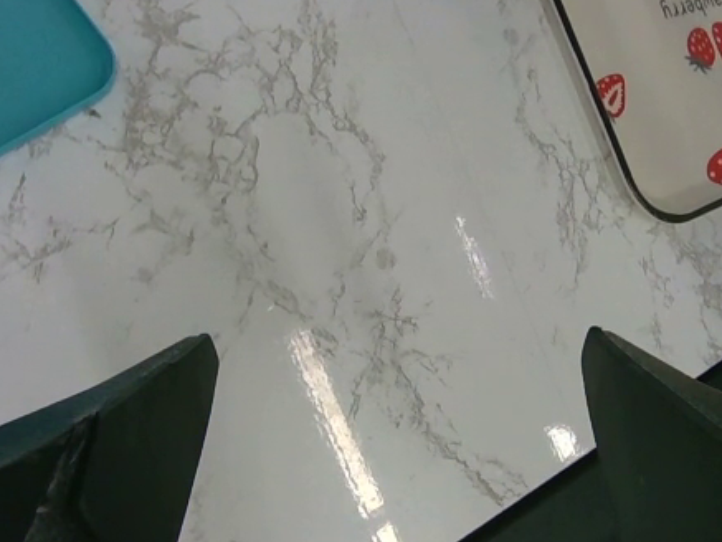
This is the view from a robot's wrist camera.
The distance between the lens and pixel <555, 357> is 42.0 cm.
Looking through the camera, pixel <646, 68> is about 49.1 cm away.
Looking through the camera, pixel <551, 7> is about 46.9 cm away.
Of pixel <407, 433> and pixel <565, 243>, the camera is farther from pixel <565, 243>.
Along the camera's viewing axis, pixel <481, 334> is 40.3 cm out.
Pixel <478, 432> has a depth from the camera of 39.1 cm.
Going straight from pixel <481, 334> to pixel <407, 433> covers 7.8 cm.
